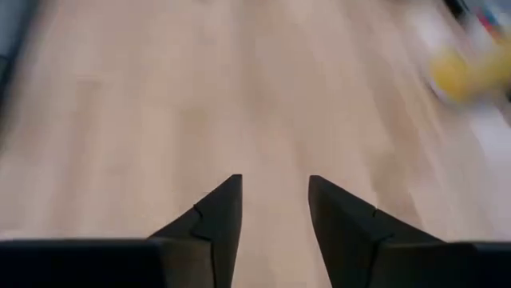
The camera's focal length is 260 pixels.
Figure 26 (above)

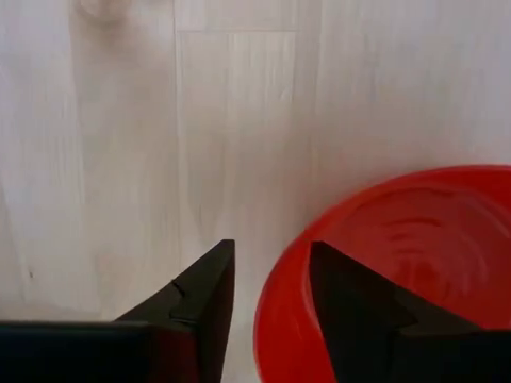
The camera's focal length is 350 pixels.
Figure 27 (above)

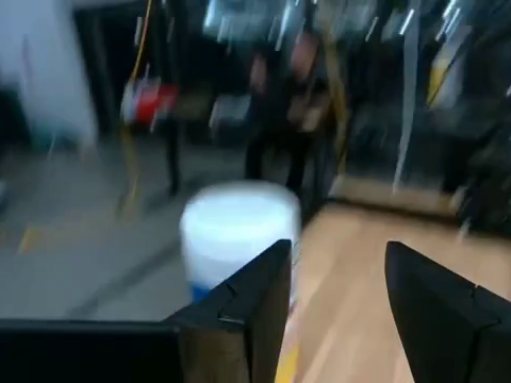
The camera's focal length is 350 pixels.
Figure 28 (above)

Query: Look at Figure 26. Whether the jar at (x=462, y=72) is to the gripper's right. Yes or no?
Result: yes
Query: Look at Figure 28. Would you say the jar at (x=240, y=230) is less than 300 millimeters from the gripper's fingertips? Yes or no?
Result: yes
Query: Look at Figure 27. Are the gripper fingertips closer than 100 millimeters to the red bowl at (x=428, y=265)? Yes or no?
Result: yes
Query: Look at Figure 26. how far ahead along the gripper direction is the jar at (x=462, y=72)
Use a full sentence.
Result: Counting only the direction the gripper points, the jar at (x=462, y=72) is ahead of the jaw tips by 278 millimeters.
